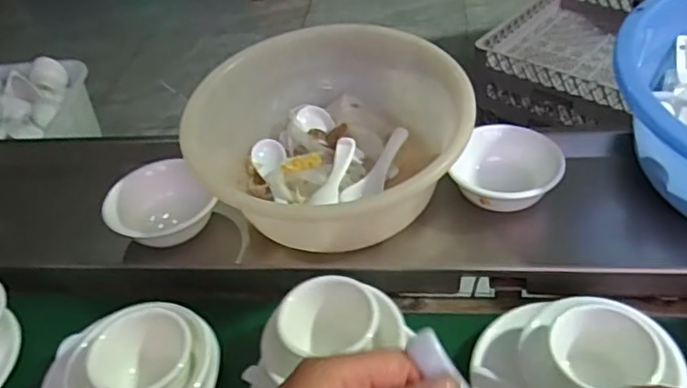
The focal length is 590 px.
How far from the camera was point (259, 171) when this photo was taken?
24.90 inches

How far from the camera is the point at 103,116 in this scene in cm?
251.3

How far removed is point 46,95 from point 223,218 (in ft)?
4.92

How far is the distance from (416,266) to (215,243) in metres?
0.20

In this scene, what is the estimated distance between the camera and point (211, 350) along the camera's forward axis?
0.50m

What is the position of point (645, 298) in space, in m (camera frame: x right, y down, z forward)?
(0.272, 0.094, 0.532)

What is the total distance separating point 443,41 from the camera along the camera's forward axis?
2.65 metres

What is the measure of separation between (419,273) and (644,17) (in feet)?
1.07

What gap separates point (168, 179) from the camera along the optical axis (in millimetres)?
615

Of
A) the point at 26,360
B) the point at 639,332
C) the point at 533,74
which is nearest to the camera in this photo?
the point at 639,332

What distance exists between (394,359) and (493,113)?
145.4cm

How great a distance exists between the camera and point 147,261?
582 millimetres

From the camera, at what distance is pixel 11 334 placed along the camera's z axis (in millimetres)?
546

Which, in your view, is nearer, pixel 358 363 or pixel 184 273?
pixel 358 363

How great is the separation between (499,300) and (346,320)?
0.16 metres

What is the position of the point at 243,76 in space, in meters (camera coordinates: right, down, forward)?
(-0.104, -0.123, 0.617)

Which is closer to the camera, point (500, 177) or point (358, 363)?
point (358, 363)

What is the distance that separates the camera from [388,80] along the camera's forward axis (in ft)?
2.13

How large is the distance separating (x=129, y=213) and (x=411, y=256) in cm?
28.3

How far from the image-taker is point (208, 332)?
0.50 meters

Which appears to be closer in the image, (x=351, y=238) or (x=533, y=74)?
(x=351, y=238)

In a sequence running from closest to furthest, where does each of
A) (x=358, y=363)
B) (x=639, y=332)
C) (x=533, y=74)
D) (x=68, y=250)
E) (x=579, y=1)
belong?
(x=358, y=363) < (x=639, y=332) < (x=68, y=250) < (x=533, y=74) < (x=579, y=1)

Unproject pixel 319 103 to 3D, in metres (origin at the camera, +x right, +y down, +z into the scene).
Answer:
(-0.028, -0.102, 0.673)
